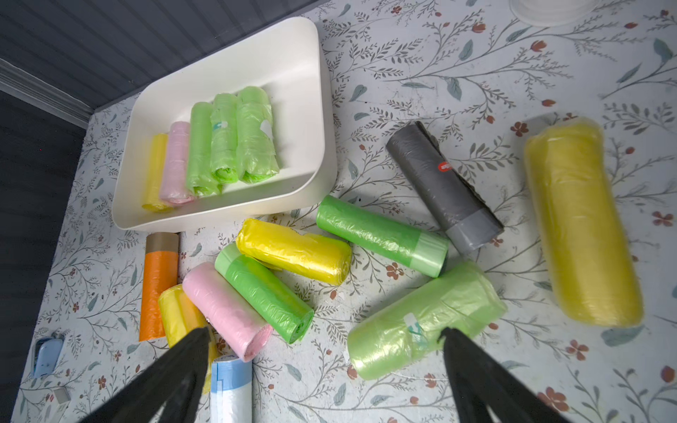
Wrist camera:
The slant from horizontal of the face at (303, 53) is 86°.
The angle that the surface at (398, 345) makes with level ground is 2°.
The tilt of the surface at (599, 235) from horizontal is 12°.
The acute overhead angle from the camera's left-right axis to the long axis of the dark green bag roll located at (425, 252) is 23°.
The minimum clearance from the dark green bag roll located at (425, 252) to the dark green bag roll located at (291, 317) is 7.9 cm.
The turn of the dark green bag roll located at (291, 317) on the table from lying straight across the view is 33°.
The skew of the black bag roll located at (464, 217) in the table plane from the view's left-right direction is 62°.
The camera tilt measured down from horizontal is 67°.
